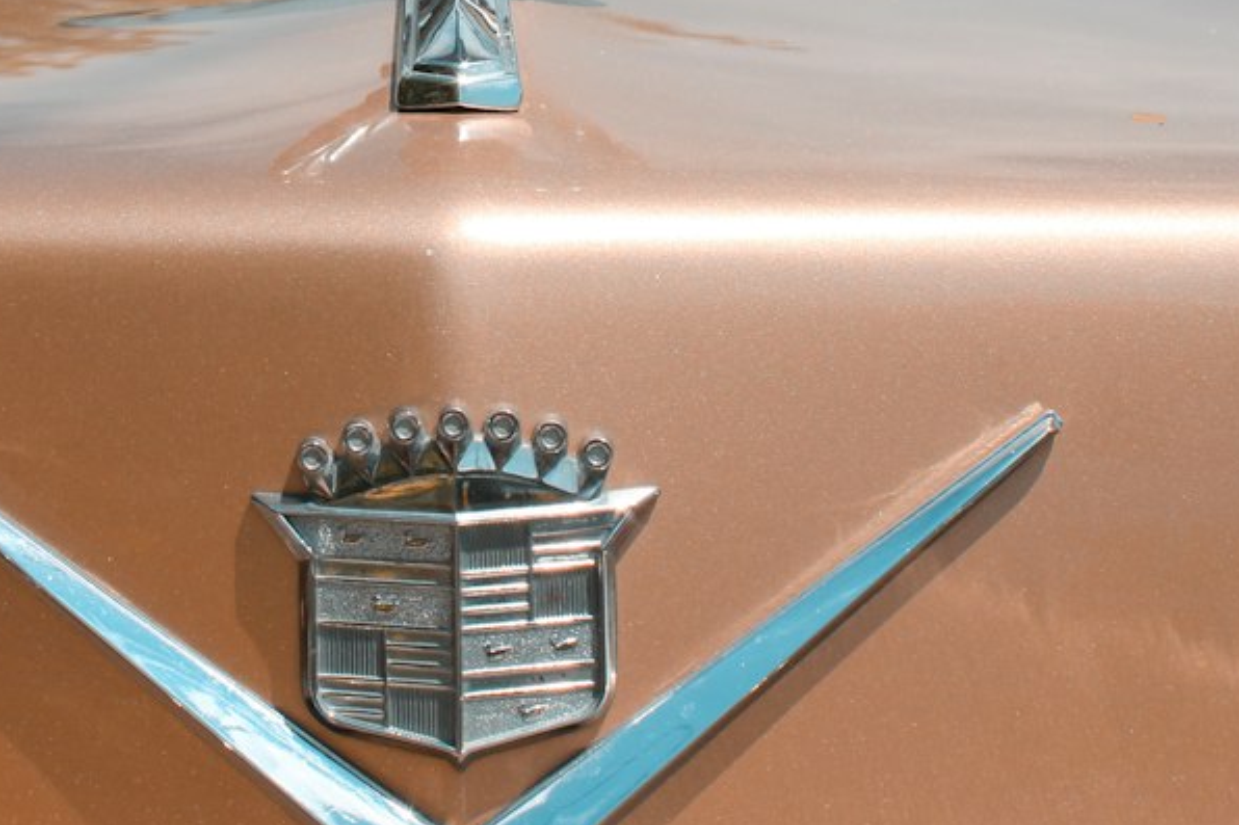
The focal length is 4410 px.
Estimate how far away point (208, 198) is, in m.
0.695
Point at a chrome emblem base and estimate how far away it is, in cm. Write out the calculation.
Pixel: (458, 578)
Opposite edges: (256, 499), (614, 636)
Size in pixels = √((614 − 256)² + (636 − 499)²) = 383 px
Physical size ≈ 6.0 cm
Depth = focal length × physical size ÷ size in pixels = 4410 × 6.0 ÷ 383 = 69.1 cm
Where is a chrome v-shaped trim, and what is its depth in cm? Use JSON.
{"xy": [558, 799], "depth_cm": 68.9}
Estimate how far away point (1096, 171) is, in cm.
71.7
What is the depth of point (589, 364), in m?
0.688
